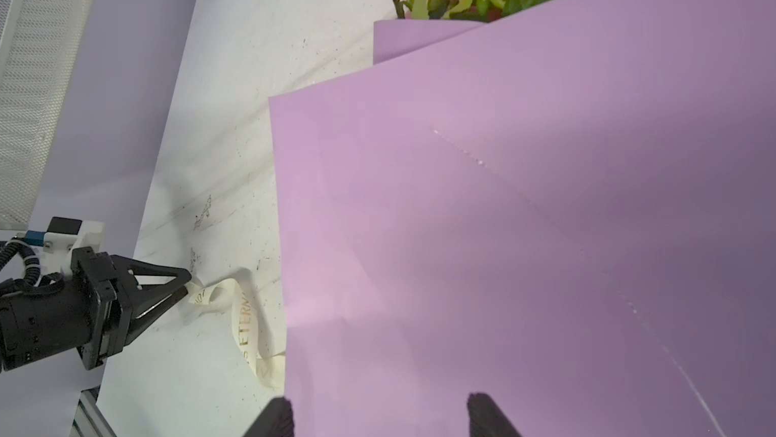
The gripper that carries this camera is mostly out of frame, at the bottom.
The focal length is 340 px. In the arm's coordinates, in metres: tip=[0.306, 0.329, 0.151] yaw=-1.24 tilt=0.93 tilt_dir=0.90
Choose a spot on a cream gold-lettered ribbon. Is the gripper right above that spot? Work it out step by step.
Cream gold-lettered ribbon: pixel (224, 295)
Going straight down, the gripper lands at: (504, 364)
Offset right in the image ≈ -0.284 m
Offset up in the image ≈ 0.049 m
Image right, in the arm's axes = (cos(yaw), sin(yaw)) = (cos(-1.24), sin(-1.24)) = (0.325, -0.946)
Image up, in the arm's axes = (-sin(yaw), cos(yaw)) = (0.946, 0.325)
Move = offset right · image right + offset up · image up = -0.284 · (0.325, -0.946) + 0.049 · (0.946, 0.325) = (-0.046, 0.285) m
Goal = tip + move = (0.306, 0.329) + (-0.046, 0.285) = (0.260, 0.614) m
Length of the move = √((-0.046)² + 0.285²) = 0.289 m
Lined up (within 0.02 m)? 0.289 ≥ 0.02, so no
